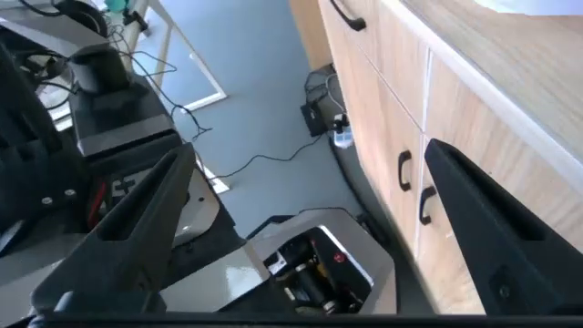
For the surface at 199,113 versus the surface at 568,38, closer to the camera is the surface at 568,38.
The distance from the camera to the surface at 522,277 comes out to 7 centimetres.
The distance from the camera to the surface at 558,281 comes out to 6 centimetres.
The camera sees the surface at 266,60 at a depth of 175 centimetres.
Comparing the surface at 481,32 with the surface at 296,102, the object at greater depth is the surface at 296,102.
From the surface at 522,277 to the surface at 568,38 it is 22 centimetres.
